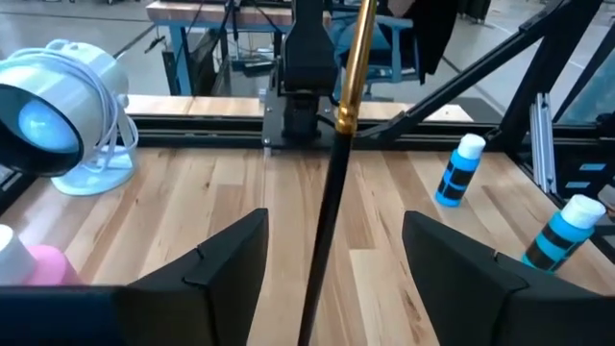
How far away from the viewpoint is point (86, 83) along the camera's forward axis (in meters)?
0.341

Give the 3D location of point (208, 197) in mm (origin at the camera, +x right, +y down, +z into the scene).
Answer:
(-136, 30, 417)

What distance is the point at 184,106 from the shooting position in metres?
0.591

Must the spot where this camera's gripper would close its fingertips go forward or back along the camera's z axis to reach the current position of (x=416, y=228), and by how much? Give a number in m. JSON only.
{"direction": "back", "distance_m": 0.018}

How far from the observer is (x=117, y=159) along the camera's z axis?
0.415m

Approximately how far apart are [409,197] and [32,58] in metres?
0.476

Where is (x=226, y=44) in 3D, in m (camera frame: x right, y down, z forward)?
(-0.670, -1.055, 2.498)

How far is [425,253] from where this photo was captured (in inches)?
3.43

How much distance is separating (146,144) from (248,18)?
1.037 metres

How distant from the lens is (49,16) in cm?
380.6

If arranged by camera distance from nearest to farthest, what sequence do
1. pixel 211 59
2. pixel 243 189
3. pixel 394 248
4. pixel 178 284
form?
pixel 178 284 < pixel 394 248 < pixel 243 189 < pixel 211 59

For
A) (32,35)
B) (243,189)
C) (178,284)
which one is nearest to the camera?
(178,284)

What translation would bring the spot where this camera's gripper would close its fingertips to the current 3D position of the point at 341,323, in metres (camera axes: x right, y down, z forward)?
(0.020, 0.121, 0.185)

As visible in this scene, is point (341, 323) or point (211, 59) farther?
point (211, 59)

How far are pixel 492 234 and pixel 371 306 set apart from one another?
19.9cm

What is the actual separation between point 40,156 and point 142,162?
0.127 metres

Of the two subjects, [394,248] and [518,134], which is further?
[518,134]

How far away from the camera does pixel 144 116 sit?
528 millimetres

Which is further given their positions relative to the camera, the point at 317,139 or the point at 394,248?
the point at 317,139

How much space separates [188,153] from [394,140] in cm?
33.6

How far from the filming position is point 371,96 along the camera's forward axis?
2.238 m

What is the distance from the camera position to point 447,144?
53.4 centimetres

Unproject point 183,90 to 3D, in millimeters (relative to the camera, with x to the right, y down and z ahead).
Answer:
(-657, -440, 1611)

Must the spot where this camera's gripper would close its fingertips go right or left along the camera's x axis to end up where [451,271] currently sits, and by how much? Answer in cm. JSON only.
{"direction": "right", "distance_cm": 2.4}

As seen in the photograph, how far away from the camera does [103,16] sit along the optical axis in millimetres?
3959

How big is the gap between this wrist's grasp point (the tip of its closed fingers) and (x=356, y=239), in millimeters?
277

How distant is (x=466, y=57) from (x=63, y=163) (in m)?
3.789
